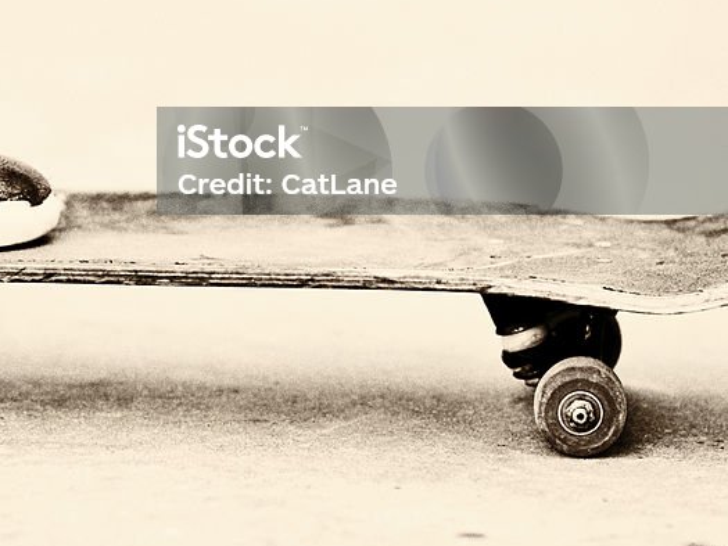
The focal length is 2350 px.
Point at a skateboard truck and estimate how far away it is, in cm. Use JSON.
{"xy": [565, 370], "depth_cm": 123.5}
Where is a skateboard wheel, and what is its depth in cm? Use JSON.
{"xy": [580, 406], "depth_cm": 123.7}
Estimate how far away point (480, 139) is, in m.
1.67
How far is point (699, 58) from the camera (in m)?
1.74
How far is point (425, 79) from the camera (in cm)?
174.1
